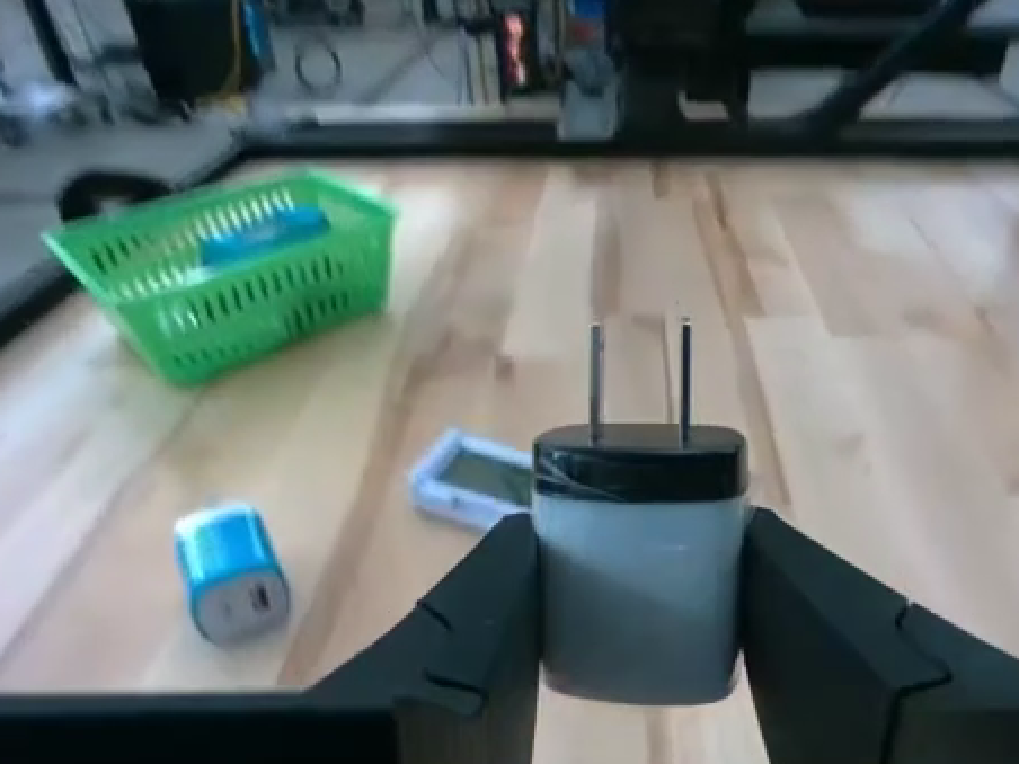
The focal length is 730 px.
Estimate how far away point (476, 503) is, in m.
0.266
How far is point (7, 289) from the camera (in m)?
0.411
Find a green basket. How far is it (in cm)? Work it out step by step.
Pixel: (235, 271)
Edge pixels: (102, 310), (392, 235)
Size in pixels = sqrt((392 - 102)**2 + (310 - 235)**2) = 300 px
True size ~ 14.2 cm
Distance from the camera = focal length * true size / size in pixels = 730 * 14.2 / 300 = 34.6 cm
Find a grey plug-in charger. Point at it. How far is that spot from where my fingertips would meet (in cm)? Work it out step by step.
Where the fingertips would meet: at (644, 539), depth ~ 11.0 cm
Grey plug-in charger: at (639, 591), depth ~ 8.7 cm
Ahead = object depth - fingertip depth = 8.7 - 11.0 = -2.3 cm
Right of the fingertips ~ -0.3 cm
Down from the fingertips ~ 0.2 cm
Distance = sqrt(ahead**2 + right**2 + down**2) = sqrt((-2.3)**2 + (-0.3)**2 + 0.2**2) = 2.3 cm
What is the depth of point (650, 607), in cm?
8.7
